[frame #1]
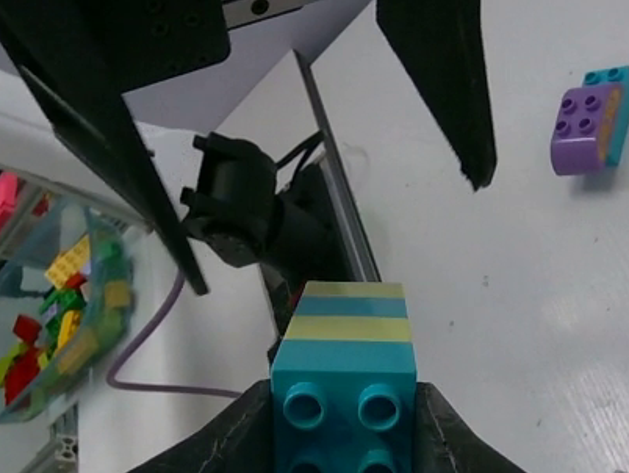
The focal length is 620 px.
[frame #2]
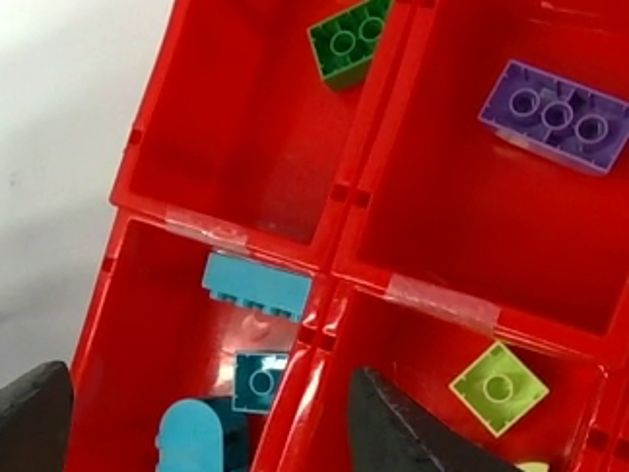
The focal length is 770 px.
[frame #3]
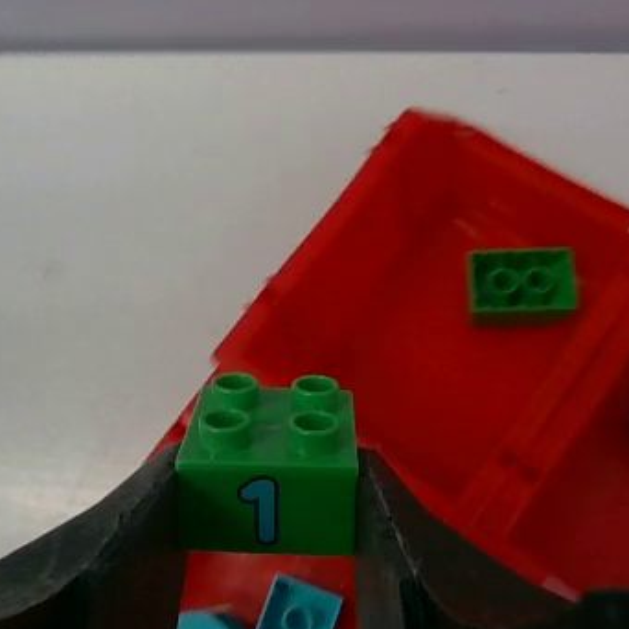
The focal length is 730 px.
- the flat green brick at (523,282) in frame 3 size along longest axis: 0.049 metres.
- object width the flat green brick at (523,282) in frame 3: 0.033 metres.
